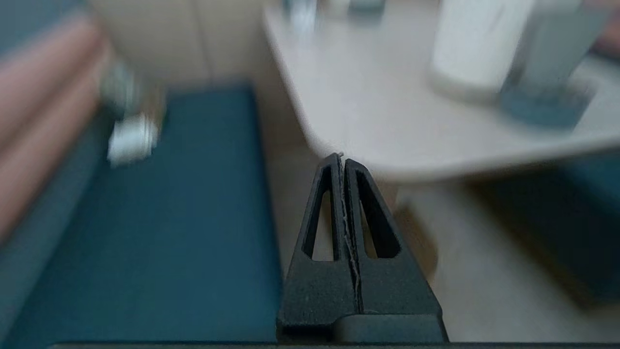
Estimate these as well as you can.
Question: Based on this photo, what's the distance between point 215,73 and point 265,121? Use centimetres. A rough figure will do. Format: JSON
Answer: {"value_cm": 34}

Question: From this vantage point, how far off is point 233,166? Use centimetres. A rough figure will do. Format: JSON
Answer: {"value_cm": 90}

Question: Depth estimate for point 265,121, please. Use centimetres. A rough figure will do. Format: JSON
Answer: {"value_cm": 164}

Question: hey which is further back, point 147,142 or point 46,166
Format: JSON
Answer: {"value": "point 147,142"}

Question: Of point 52,156 and point 215,73, which sits deeper in the scene? Format: JSON
Answer: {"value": "point 215,73"}

Question: please estimate depth for point 361,42
Use centimetres. A rough figure will do. Format: JSON
Answer: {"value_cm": 87}

Question: Between point 46,166 and point 361,42, how far is it? Use centimetres. A rough figure will do. Format: JSON
Answer: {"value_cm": 81}

Question: How far is point 52,156 to point 147,142? Use centimetres. A rough figure will do. Format: JSON
Answer: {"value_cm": 33}

